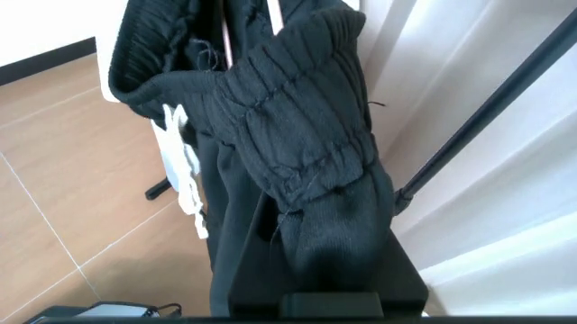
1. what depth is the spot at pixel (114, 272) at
104.9 cm.
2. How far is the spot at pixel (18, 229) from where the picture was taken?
Its depth is about 105.7 cm.
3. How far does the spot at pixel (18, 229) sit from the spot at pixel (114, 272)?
~39.8 cm
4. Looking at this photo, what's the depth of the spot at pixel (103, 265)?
Somewhere near 105.2 cm.
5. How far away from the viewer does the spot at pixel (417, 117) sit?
The camera is 67.0 cm from the spot at pixel (417, 117).
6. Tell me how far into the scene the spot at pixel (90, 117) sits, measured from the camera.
That's 138.0 cm.
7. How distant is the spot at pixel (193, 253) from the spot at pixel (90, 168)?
Around 59.6 cm, point to point.
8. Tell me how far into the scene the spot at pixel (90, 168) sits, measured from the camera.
I'd say 124.3 cm.
